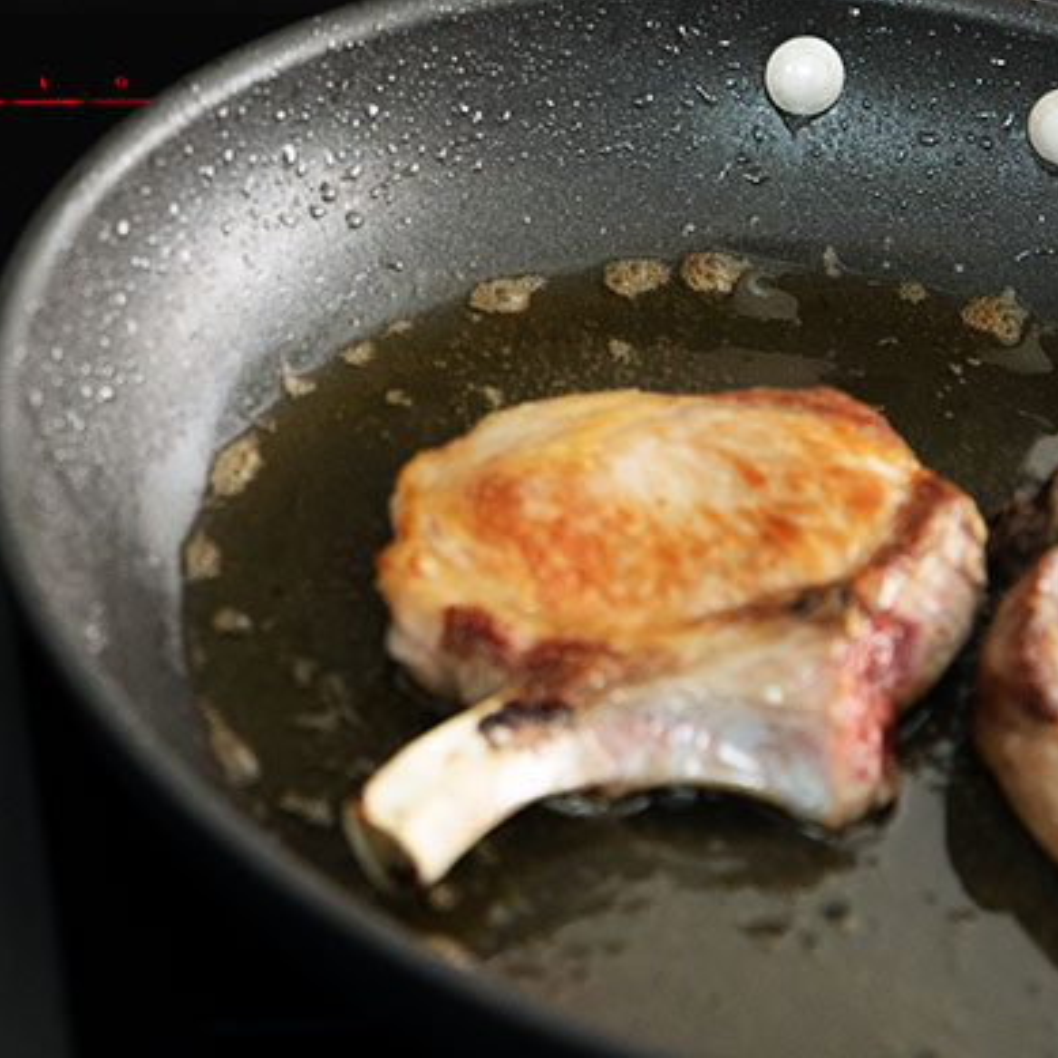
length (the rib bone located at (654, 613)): 11 centimeters
